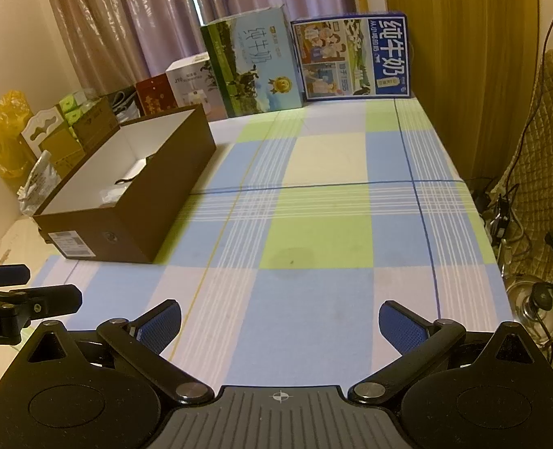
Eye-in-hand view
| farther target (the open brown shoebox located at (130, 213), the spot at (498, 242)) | The spot at (498, 242) |
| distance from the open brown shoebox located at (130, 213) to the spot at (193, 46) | 147.3 centimetres |
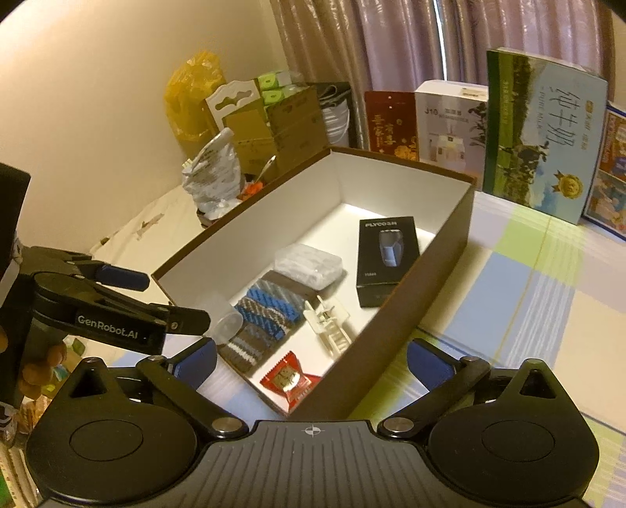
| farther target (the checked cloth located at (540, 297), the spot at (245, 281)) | The spot at (245, 281) |
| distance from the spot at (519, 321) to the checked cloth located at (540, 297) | 5.4 centimetres |
